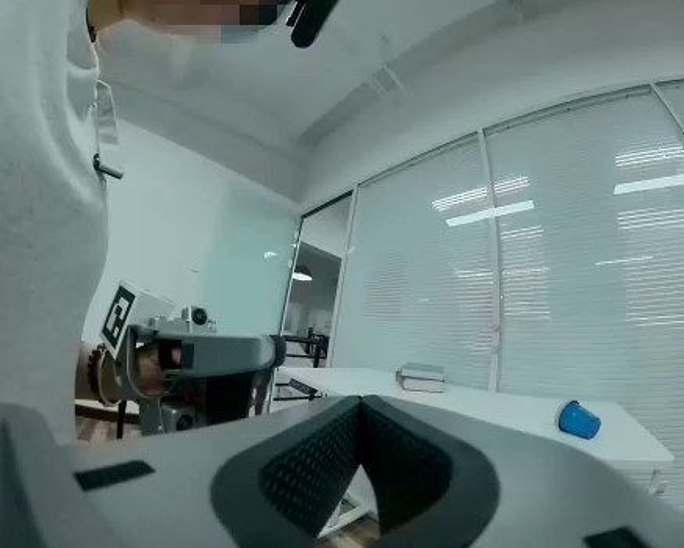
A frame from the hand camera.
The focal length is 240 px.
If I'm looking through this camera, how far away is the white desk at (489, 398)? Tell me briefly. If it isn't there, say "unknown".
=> The camera is separated from the white desk at (489, 398) by 2.3 ft.
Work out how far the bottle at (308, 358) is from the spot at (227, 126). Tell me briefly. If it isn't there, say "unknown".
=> unknown
